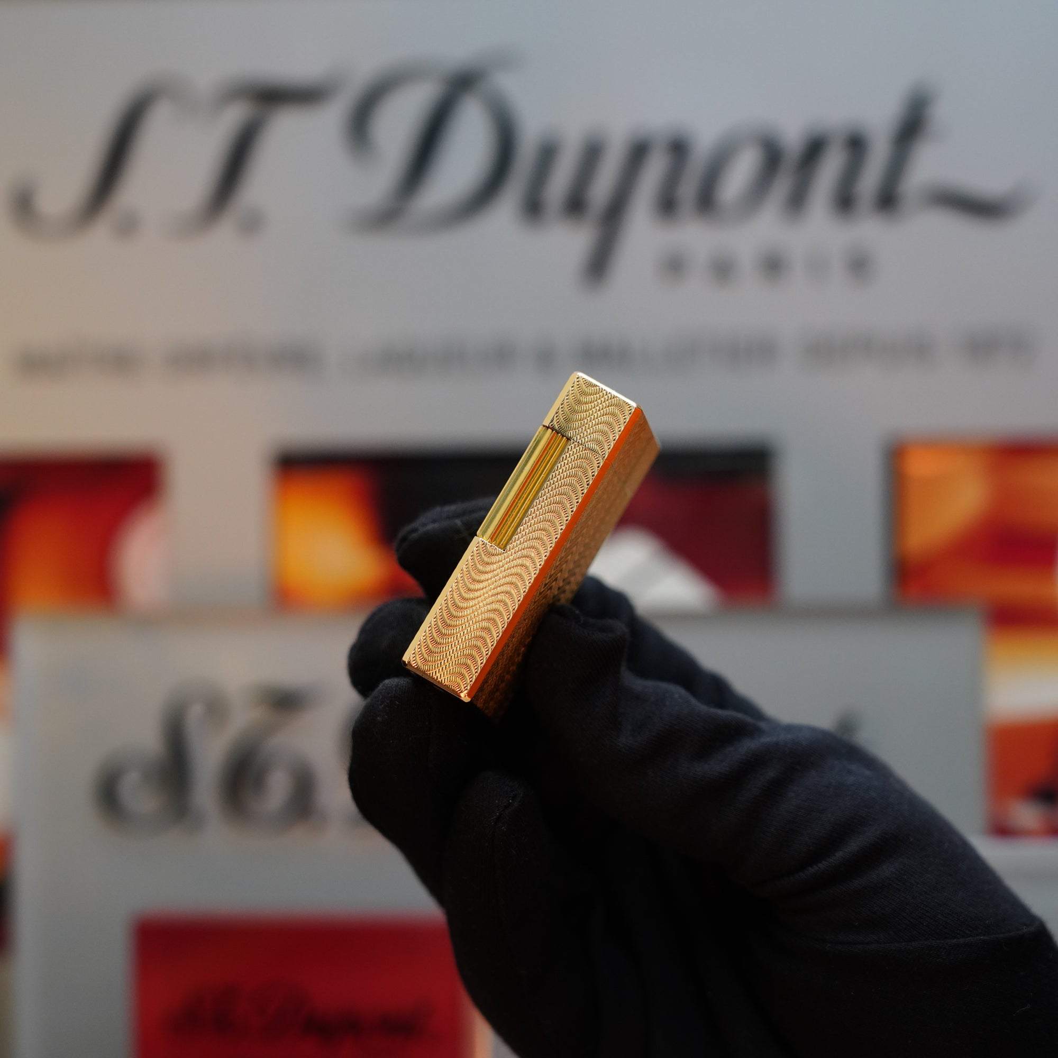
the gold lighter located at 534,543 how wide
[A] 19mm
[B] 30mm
A
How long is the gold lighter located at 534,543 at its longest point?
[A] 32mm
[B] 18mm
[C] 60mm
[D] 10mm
C
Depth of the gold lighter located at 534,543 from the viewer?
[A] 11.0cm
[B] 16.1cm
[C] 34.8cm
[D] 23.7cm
D
